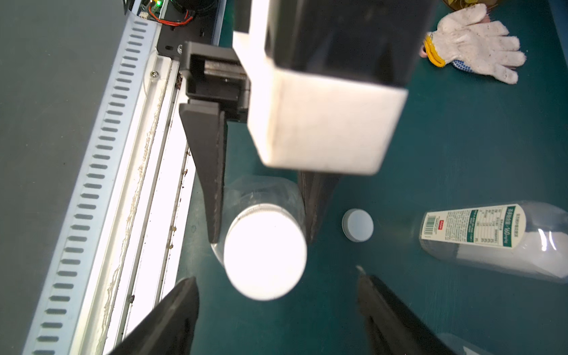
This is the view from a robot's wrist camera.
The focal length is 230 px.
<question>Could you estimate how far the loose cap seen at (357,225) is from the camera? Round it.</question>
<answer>32 centimetres from the camera.</answer>
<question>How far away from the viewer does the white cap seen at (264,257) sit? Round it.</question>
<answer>It's roughly 11 centimetres from the lens.</answer>
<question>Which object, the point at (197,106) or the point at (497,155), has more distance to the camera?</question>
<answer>I think the point at (497,155).</answer>
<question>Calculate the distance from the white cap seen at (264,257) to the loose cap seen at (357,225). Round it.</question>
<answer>I get 24 centimetres.</answer>
